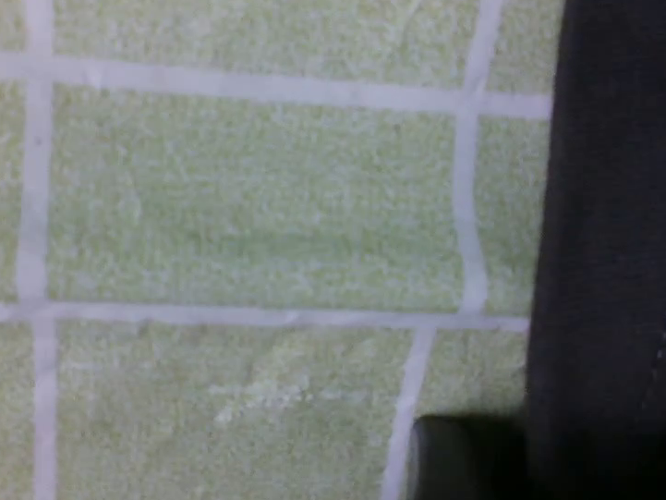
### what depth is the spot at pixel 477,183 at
0.102 metres

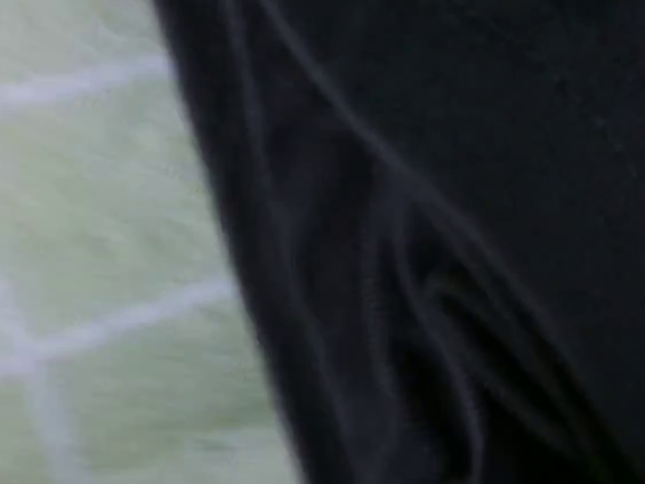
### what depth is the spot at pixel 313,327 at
0.138 metres

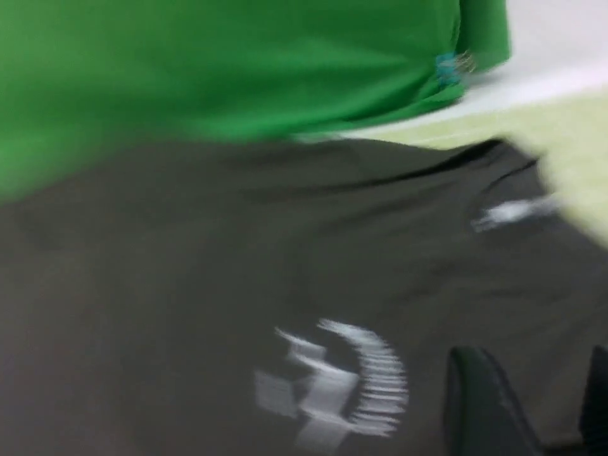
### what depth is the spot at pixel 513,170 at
0.482 metres

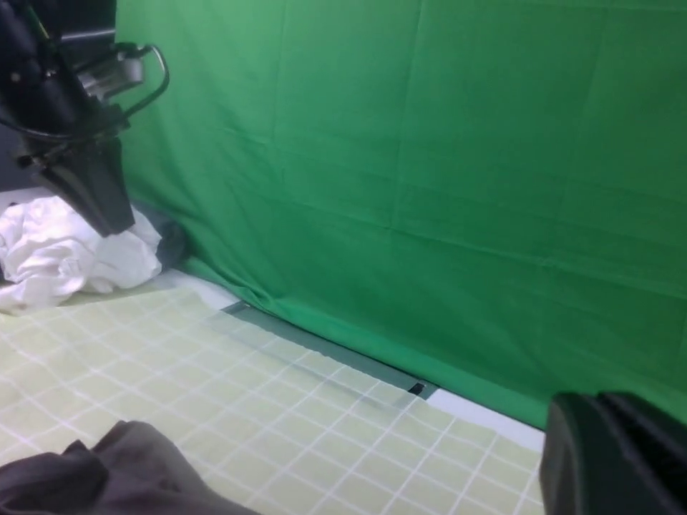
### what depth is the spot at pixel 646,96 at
0.604 metres

